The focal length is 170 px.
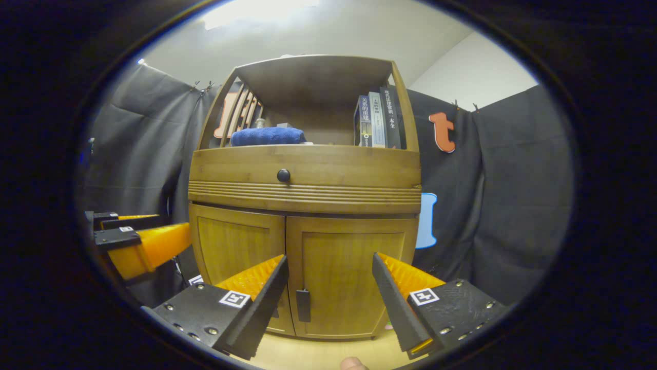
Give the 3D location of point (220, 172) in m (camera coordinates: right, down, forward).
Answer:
(-0.227, -0.040, 0.290)

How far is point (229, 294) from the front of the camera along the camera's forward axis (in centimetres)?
6.4

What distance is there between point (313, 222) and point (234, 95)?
0.874 meters

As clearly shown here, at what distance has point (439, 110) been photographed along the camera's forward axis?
70.3 cm

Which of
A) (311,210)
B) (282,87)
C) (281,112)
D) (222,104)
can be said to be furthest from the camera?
(281,112)

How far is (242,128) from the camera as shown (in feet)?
1.755

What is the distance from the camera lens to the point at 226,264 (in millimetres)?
285

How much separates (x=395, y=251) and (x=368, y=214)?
0.362 ft

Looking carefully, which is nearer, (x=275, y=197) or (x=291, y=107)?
(x=275, y=197)

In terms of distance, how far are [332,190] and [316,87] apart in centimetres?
52.6

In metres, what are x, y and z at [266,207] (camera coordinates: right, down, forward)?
(-0.116, 0.039, 0.286)

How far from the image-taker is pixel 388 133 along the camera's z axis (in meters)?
0.403

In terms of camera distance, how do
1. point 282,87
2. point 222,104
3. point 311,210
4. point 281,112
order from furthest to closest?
1. point 281,112
2. point 282,87
3. point 222,104
4. point 311,210

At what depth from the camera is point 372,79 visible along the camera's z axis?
0.462m

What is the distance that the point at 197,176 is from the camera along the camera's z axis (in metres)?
0.289

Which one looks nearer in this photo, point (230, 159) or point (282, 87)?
point (230, 159)

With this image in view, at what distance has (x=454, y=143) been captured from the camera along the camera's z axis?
2.237 feet

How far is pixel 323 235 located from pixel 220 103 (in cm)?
50.8

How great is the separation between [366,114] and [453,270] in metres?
1.019

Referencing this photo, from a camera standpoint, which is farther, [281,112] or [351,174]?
[281,112]

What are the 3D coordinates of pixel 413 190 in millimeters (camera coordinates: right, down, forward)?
(165, 2, 287)

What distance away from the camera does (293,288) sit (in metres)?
0.283

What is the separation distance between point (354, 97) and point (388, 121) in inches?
11.50
